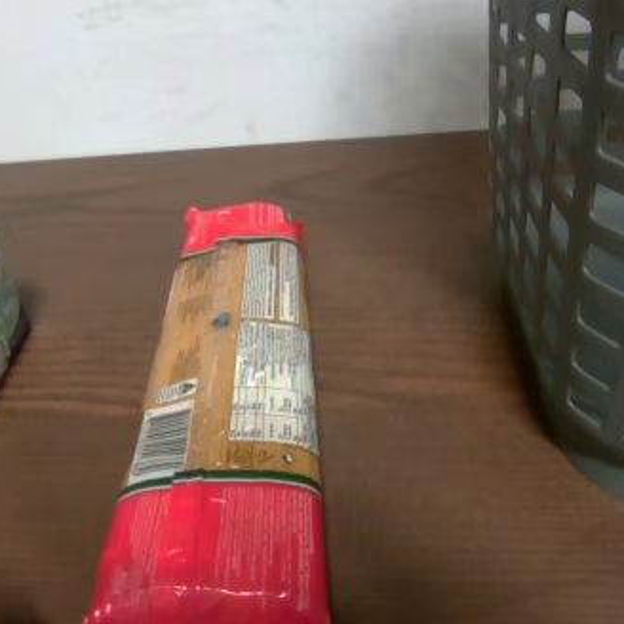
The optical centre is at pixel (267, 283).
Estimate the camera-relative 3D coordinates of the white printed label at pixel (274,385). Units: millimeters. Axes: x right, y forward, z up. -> (2, 301, -50)
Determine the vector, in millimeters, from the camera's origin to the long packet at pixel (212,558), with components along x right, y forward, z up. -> (-22, 231, -103)
